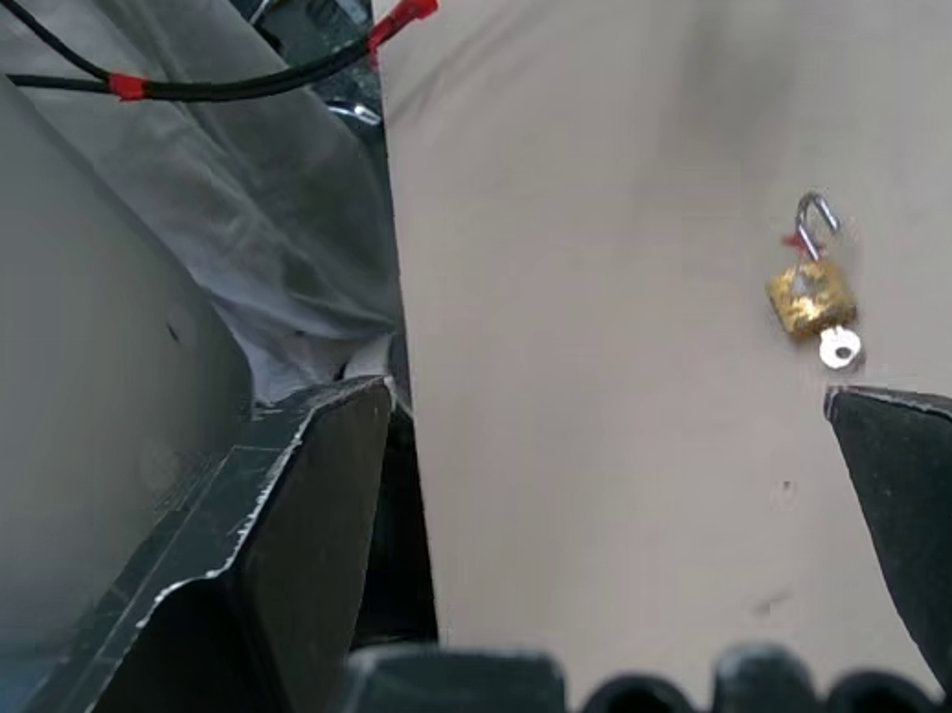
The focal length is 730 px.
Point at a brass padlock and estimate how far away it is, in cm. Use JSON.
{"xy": [811, 294], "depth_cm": 23.6}
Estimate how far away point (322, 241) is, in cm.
88.8
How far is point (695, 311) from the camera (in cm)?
25.9
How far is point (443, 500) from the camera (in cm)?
26.5
